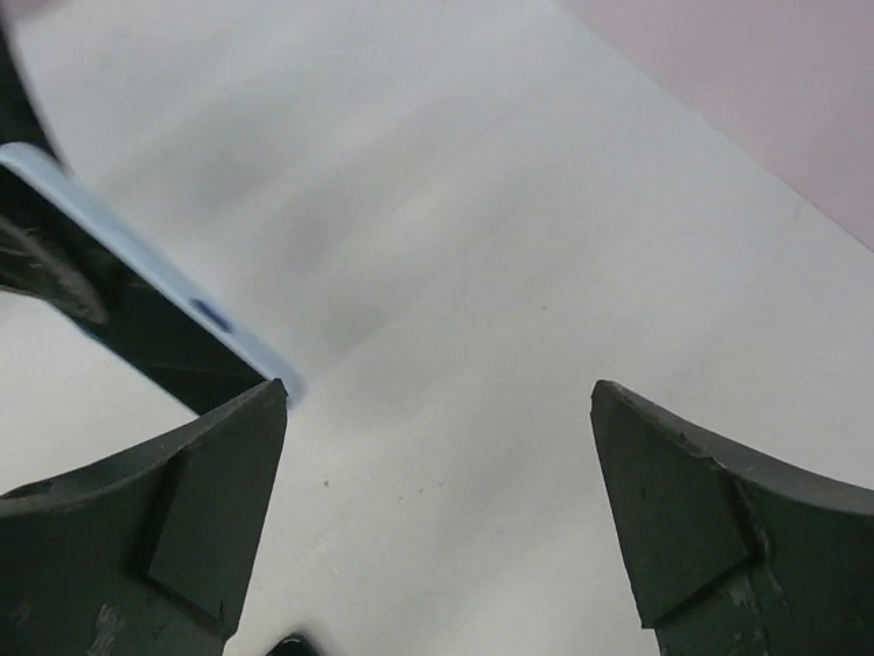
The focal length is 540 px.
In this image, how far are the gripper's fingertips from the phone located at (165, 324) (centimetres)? 13.5 centimetres.
